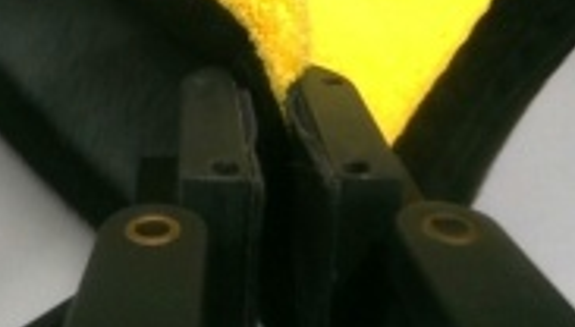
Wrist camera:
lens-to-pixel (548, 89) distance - 19 cm
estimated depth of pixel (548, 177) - 18 cm
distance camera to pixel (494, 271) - 7 cm
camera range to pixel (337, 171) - 8 cm
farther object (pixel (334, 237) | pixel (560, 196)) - pixel (560, 196)
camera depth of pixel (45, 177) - 12 cm
